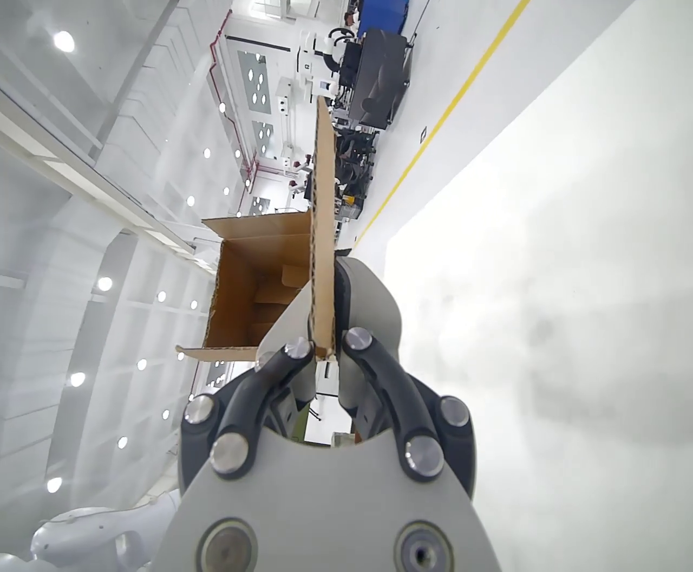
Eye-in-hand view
Comparing point (446,152) and point (119,461), the smaller distance from the camera belongs to point (446,152).
Comparing point (399,430) and point (77,71), the smaller distance from the camera belongs to point (399,430).
Comparing point (546,353) and point (311,372), the smaller distance from the camera belongs to point (311,372).
The photo places point (354,163) at a depth of 3.47 m.
The direct distance between point (311,372) and point (354,163) works out to 3.71 m.
Point (77,71) and point (119,461) sit about 6.02 m from each other.
